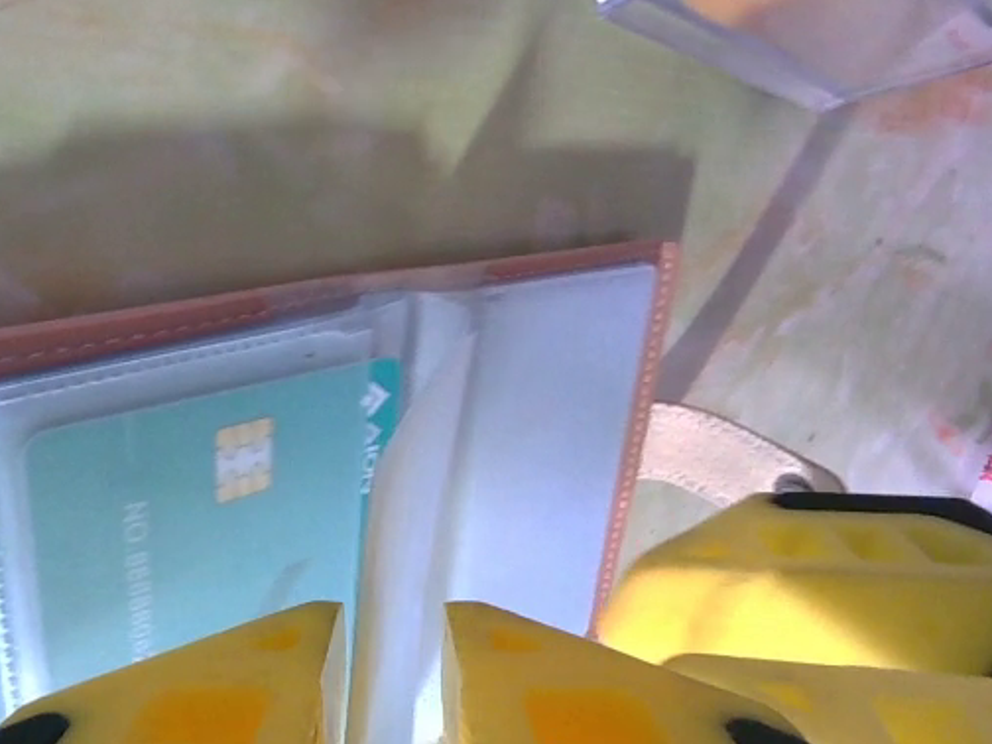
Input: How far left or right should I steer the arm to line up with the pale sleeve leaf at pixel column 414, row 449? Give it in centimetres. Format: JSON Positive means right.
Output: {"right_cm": 0.3}
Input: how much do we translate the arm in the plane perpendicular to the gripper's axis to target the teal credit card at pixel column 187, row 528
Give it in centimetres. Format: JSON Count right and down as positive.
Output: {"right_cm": -2.7, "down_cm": -0.2}
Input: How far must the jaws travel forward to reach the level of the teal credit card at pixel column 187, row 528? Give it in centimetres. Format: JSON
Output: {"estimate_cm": 0.8}
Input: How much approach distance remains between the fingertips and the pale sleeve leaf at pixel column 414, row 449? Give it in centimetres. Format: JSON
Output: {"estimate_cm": 3.6}
